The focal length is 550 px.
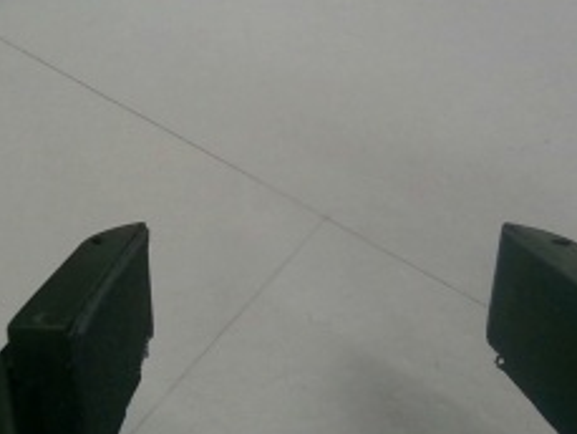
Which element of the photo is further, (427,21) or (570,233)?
(427,21)

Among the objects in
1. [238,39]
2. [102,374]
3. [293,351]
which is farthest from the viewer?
[238,39]

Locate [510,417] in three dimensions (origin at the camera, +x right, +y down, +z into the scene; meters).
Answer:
(0.053, 0.048, 0.131)

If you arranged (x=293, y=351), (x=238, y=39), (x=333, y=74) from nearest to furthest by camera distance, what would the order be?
(x=293, y=351), (x=333, y=74), (x=238, y=39)

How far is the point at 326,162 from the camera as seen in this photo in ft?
0.614

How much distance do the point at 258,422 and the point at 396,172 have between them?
9.0 cm

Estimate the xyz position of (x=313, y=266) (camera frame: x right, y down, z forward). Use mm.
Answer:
(7, 15, 164)

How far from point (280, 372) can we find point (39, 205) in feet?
0.357

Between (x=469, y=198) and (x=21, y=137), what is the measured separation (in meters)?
0.170

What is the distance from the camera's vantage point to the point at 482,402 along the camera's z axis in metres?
0.134

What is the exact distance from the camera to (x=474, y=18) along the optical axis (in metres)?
0.223

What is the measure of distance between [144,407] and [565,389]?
0.344 ft

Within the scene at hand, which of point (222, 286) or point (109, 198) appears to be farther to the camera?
point (109, 198)

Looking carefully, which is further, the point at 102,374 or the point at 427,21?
the point at 427,21

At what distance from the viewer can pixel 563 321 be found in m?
0.079

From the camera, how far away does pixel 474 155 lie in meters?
0.181

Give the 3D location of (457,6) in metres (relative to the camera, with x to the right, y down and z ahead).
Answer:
(0.069, -0.086, 0.229)

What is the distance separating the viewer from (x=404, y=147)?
0.187 m

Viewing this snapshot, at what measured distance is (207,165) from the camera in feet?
0.634

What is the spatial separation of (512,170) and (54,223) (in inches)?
6.03

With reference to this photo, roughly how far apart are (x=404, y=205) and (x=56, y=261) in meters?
0.113

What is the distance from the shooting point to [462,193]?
17.3 centimetres

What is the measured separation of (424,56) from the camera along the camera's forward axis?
213 millimetres
